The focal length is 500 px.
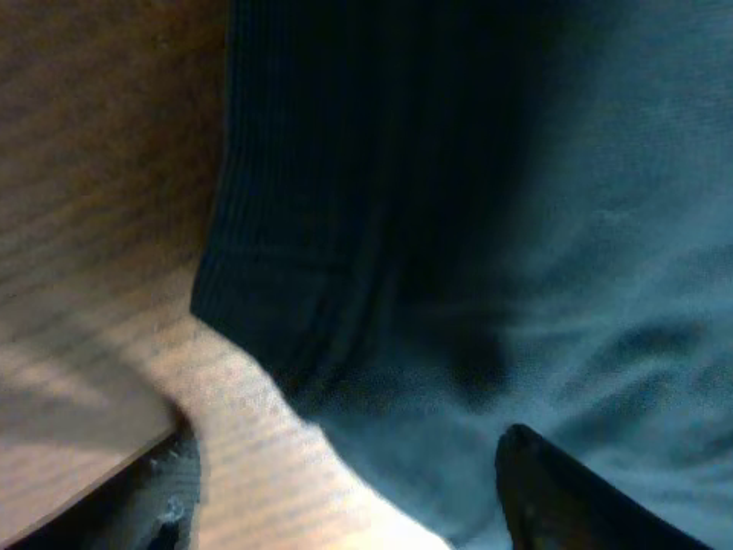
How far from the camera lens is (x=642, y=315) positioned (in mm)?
97

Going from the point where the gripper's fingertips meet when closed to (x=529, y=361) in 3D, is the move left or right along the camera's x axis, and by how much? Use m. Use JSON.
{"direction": "right", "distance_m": 0.035}

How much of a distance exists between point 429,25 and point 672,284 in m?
0.068

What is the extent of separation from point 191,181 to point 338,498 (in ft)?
0.268

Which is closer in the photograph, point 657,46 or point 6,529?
point 657,46

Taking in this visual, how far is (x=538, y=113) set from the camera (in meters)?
0.070

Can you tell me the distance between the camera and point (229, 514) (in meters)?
0.108

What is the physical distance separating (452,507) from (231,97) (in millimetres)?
105

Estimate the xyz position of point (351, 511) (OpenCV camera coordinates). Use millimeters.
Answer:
(-4, 56, 118)

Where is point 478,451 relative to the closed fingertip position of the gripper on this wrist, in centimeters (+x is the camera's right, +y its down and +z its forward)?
(2.9, 0.5, 1.5)

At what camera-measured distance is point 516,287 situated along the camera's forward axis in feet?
0.282

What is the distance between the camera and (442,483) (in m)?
0.113

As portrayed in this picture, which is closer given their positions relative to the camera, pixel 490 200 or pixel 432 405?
pixel 490 200

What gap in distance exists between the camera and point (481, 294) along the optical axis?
86mm

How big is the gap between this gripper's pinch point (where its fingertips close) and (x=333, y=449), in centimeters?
0.8

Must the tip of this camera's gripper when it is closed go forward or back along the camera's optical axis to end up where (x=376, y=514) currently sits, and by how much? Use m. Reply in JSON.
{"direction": "forward", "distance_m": 0.026}

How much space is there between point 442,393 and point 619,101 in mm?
58

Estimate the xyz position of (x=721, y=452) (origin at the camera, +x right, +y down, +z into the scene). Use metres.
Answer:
(0.091, 0.046, 0.129)

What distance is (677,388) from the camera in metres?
0.112

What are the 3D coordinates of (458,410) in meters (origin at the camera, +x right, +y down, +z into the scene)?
(0.018, 0.027, 0.100)

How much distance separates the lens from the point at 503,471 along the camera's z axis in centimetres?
9.3

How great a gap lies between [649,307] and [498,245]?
3.8 centimetres

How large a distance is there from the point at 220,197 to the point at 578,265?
6.0 cm

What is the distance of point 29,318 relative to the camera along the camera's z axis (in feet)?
0.237

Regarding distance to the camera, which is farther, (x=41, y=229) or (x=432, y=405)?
(x=432, y=405)
